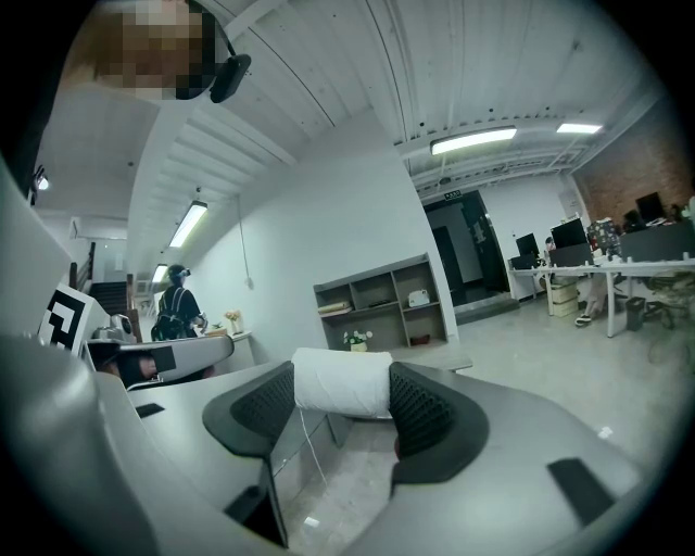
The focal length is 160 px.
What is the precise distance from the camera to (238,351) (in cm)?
133.0

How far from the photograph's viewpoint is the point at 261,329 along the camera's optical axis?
159.4 cm

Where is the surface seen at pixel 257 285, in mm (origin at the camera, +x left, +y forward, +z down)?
(951, 1592, 55)

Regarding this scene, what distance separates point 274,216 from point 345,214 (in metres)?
0.777

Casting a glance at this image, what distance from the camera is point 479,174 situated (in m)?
2.417

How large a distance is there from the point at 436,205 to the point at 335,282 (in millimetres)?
3204

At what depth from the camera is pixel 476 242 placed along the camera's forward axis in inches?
122.04

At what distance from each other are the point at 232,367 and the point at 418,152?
306.7 cm

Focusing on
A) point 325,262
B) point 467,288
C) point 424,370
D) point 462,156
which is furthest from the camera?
point 467,288

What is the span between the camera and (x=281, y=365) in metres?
0.088

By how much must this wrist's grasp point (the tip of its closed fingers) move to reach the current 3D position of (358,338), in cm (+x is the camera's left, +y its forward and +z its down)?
(-7.7, 99.2, 35.2)

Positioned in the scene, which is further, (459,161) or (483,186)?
(483,186)

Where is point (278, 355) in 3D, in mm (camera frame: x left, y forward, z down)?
(713, 1509, 770)

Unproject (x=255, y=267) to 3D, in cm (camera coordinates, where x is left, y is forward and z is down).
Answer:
(98.3, 160.0, -12.9)

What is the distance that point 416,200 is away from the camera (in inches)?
40.65

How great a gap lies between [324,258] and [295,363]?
4.024ft

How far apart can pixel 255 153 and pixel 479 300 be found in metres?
4.291

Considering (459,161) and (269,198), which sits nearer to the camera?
(269,198)

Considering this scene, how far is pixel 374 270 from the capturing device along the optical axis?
1141 mm

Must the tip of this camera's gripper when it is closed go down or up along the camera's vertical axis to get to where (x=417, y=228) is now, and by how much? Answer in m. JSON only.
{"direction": "up", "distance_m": 0.400}

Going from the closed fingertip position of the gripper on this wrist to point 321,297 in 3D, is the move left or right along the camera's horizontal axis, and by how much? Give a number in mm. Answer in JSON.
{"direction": "left", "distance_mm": 199}

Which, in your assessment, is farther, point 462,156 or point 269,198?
point 462,156

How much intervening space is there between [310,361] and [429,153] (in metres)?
2.745

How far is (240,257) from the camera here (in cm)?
170.1

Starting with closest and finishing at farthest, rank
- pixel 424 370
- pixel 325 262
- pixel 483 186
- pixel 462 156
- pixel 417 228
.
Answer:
1. pixel 424 370
2. pixel 417 228
3. pixel 325 262
4. pixel 462 156
5. pixel 483 186

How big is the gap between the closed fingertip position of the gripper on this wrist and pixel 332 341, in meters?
1.183

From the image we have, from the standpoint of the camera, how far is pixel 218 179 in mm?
1380
